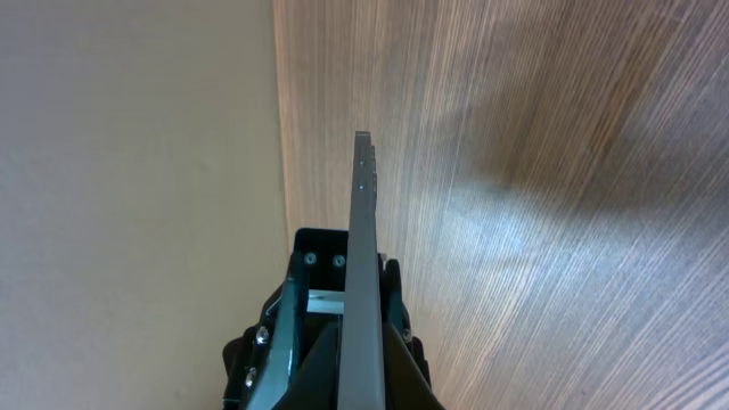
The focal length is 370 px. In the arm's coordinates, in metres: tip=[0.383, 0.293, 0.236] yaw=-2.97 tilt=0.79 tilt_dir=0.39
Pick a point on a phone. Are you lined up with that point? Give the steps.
Phone: pixel (363, 262)
Going straight down, the gripper lands at: (623, 112)
Error right in the image: about -0.010 m
Error up in the image: about 0.014 m (measured parallel to the ground, though from here the point appears below the landing spot)
Image right, in the arm's axes = (cos(yaw), sin(yaw)) = (cos(-2.97), sin(-2.97)) = (-0.985, -0.171)
Image up, in the arm's axes = (-sin(yaw), cos(yaw)) = (0.171, -0.985)
Move = error right * image right + error up * image up = -0.010 * (-0.985, -0.171) + 0.014 * (0.171, -0.985) = (0.012, -0.012) m
Goal = tip + move = (0.383, 0.293) + (0.012, -0.012) = (0.395, 0.281) m
Length of the move = sqrt(0.012^2 + (-0.012)^2) = 0.017 m
Lined up (within 0.02 m)? 0.017 < 0.02, so yes
